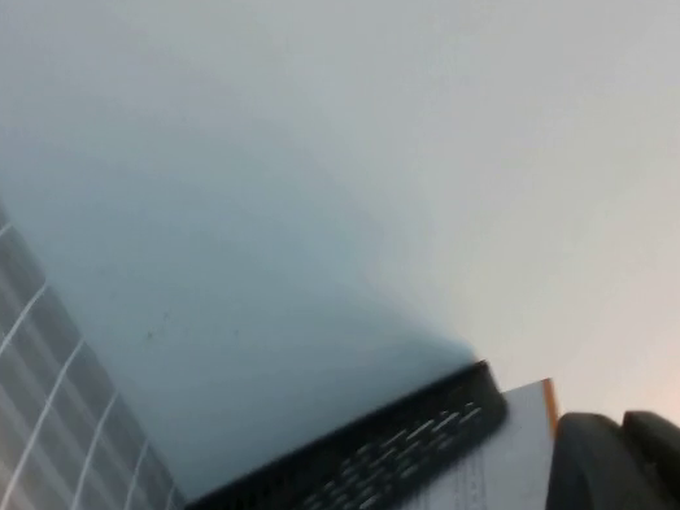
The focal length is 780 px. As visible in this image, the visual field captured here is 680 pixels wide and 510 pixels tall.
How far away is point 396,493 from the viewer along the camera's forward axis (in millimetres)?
553

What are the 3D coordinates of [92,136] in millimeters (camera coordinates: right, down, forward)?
(-176, -84, 555)

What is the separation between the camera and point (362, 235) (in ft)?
1.971

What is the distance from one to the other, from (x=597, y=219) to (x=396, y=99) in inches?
7.27

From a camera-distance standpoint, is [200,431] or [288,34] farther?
[200,431]

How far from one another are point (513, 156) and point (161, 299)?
288 millimetres

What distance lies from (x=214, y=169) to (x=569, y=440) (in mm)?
488

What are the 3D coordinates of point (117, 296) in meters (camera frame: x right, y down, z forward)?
(-0.172, 0.032, 0.600)

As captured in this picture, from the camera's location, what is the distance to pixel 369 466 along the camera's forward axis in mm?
593

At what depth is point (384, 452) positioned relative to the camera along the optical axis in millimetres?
599

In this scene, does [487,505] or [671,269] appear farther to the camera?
[671,269]

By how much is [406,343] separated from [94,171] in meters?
0.278

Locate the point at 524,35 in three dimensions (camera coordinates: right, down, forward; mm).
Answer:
(127, -152, 554)

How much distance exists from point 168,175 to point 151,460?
0.238 meters

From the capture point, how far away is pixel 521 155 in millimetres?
587

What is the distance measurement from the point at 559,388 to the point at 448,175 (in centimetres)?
21.8

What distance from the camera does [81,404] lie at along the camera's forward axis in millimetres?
559

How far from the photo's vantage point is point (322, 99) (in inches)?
22.01

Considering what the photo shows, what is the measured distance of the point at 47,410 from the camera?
0.506 metres

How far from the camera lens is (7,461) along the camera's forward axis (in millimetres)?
437

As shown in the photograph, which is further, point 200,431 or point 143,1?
point 200,431
